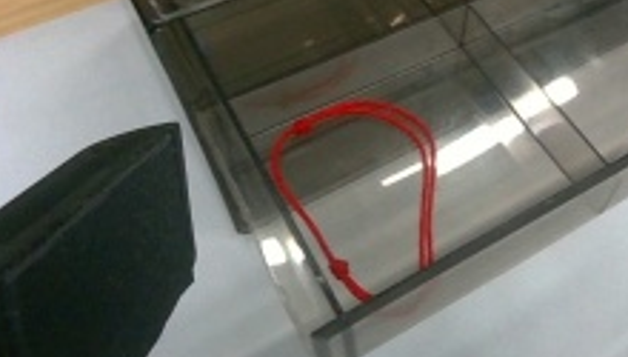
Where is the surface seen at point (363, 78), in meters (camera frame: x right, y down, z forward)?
(0.017, -0.033, 0.201)

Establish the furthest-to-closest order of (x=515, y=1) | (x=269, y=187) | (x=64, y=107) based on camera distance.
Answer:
1. (x=64, y=107)
2. (x=515, y=1)
3. (x=269, y=187)

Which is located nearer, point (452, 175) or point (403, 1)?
point (403, 1)

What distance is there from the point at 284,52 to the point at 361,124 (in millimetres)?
51

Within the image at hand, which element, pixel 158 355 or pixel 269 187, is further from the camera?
pixel 158 355

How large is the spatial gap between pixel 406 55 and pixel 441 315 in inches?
3.49

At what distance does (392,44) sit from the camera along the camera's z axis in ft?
0.640

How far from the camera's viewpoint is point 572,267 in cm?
21.3

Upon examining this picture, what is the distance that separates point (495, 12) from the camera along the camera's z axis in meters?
0.204

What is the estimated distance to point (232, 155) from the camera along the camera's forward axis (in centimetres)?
14.9

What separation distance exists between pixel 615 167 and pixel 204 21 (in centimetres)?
10.3

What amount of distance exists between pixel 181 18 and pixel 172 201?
0.252ft

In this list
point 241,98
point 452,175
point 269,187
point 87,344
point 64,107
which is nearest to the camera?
point 87,344

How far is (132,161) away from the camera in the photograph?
82 millimetres

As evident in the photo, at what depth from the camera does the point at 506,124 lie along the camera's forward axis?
0.248m

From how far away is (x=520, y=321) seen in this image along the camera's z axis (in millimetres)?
206

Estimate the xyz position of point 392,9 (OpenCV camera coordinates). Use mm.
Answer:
(24, -52, 186)

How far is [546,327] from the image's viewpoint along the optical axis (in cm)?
20.4

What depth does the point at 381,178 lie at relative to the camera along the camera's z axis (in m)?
0.242

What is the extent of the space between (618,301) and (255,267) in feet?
0.420

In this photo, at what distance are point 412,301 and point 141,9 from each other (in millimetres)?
93

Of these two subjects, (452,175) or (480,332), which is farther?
(452,175)

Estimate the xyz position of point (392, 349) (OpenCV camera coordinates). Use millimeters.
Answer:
(27, 56, 208)
